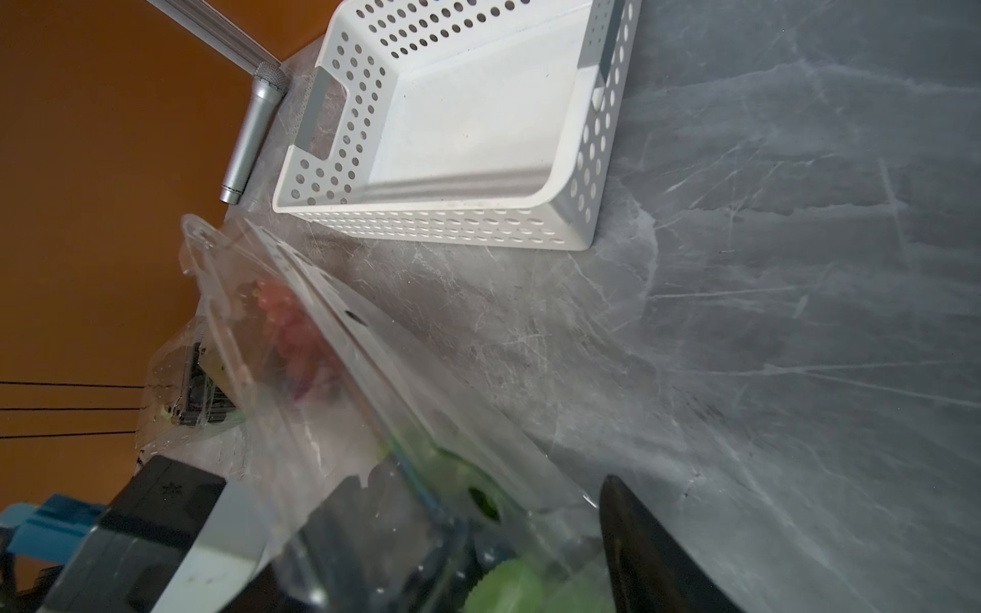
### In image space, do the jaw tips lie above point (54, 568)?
Yes.

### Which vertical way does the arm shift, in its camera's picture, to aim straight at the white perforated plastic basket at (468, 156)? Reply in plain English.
The answer is up.

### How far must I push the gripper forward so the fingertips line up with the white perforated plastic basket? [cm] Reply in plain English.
27 centimetres.

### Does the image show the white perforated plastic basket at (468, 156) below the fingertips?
No.

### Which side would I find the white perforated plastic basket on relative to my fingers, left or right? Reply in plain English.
Left!

